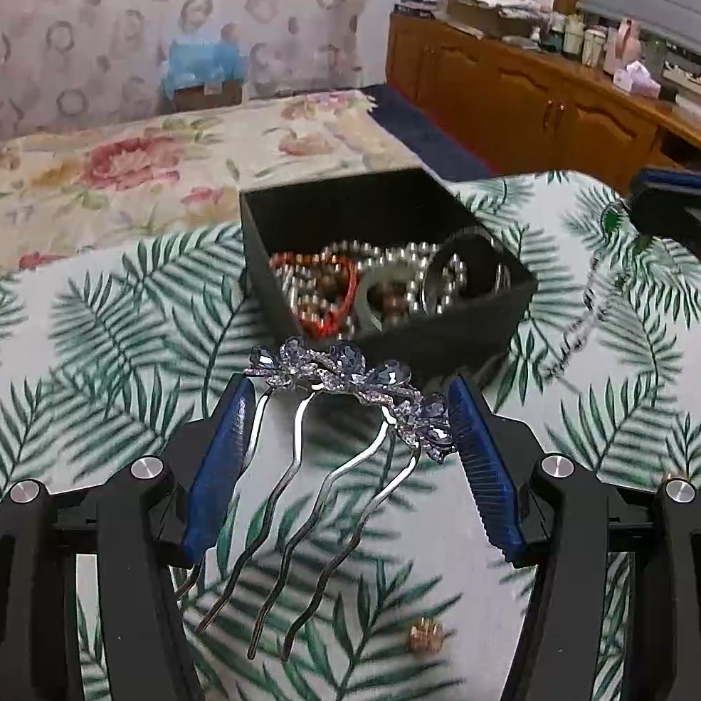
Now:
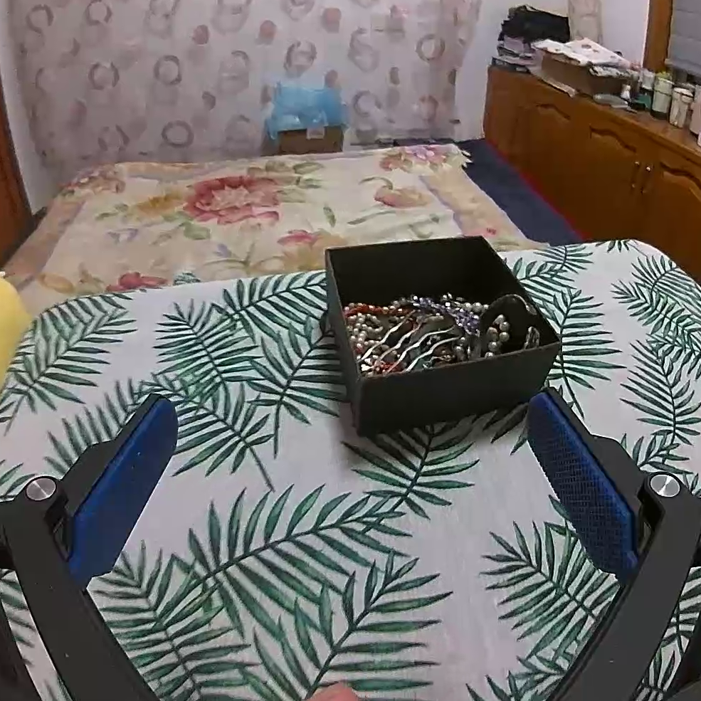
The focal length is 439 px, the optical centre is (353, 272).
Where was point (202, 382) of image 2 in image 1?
[108, 373]
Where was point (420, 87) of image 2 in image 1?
[320, 35]
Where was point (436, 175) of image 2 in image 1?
[341, 121]
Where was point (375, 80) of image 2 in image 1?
[273, 30]
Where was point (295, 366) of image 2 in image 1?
[217, 340]
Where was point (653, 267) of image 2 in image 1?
[597, 197]
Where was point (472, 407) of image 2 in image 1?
[439, 366]
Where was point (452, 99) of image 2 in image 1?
[354, 47]
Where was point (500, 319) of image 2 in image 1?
[455, 259]
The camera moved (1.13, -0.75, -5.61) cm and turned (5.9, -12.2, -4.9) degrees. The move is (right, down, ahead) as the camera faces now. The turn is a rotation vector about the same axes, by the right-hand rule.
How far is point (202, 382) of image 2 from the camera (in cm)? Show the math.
Same point in image 1: (108, 373)
Lens distortion: too large to triangulate
Depth ~ 28.7 cm
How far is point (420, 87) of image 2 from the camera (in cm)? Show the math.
Same point in image 1: (320, 35)
Lens distortion: too large to triangulate
Depth ~ 205.4 cm
